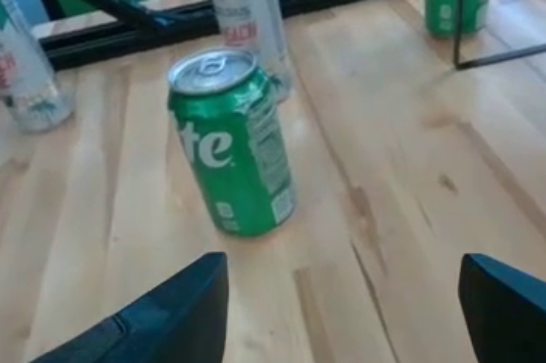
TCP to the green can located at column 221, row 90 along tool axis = 19.4 centimeters.
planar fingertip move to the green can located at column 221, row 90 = Left: 6.2 centimeters; up: 1.1 centimeters.
